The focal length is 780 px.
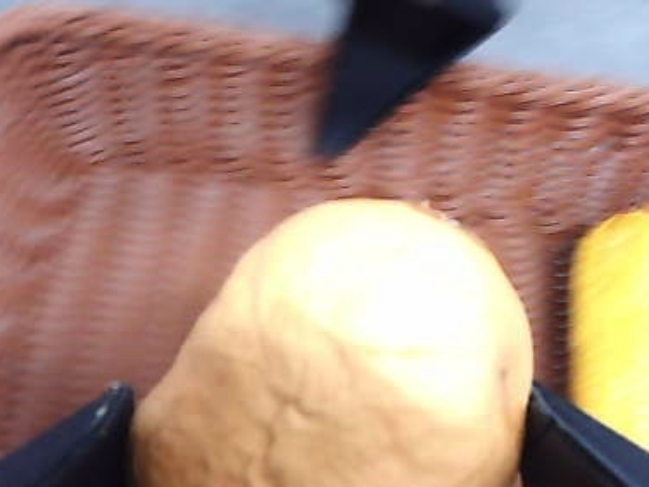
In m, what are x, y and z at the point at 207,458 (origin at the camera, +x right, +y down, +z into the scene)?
(-0.017, 0.032, 0.116)

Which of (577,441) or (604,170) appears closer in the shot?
(577,441)

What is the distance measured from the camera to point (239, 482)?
0.113 metres

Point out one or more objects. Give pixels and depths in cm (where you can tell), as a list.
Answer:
- yellow corn cob (644, 335)
- orange-brown tuber (337, 420): 10.9 cm

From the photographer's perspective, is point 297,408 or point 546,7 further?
point 546,7

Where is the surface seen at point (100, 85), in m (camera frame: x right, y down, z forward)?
(-0.095, -0.067, 0.335)

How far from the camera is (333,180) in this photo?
1.194 ft

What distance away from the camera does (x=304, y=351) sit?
0.110m

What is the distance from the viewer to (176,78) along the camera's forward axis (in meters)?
0.327

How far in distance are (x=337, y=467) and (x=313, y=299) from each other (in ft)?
0.078

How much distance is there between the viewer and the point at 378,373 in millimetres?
107

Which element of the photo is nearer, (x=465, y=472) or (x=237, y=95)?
(x=465, y=472)

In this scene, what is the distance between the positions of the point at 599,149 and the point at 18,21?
0.243m

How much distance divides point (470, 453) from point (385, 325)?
0.86 inches

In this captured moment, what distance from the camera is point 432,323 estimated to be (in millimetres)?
111

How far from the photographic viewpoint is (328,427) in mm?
109

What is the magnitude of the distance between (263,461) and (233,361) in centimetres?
1.5

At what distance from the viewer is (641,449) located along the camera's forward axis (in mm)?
105
